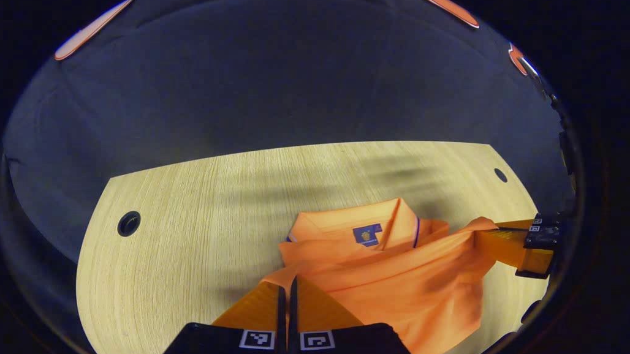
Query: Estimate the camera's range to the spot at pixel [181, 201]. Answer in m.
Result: 0.261
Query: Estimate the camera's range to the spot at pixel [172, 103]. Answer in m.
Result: 0.226
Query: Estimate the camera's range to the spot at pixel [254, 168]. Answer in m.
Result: 0.317
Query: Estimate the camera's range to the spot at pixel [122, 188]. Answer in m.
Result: 0.267
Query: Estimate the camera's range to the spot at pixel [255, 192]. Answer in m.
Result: 0.281
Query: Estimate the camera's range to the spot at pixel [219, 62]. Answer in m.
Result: 0.202
